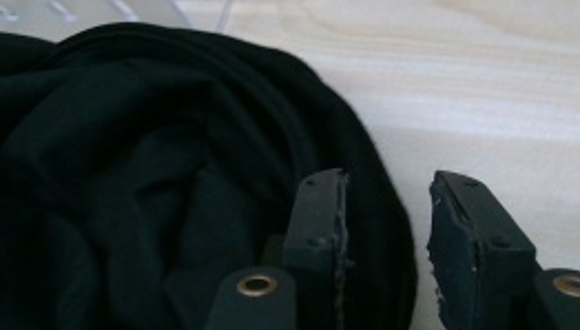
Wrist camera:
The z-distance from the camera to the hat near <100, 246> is 185 mm.
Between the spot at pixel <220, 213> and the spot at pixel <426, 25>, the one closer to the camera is the spot at pixel <220, 213>.
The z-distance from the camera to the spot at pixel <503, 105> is 201 mm.
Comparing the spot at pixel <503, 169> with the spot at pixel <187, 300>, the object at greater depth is the spot at pixel <503, 169>.
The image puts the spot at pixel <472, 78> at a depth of 211 mm.
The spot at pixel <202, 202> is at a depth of 174 mm.
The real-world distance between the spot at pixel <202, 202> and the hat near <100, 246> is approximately 44 mm.
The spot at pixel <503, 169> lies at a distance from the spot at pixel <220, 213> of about 115 mm.
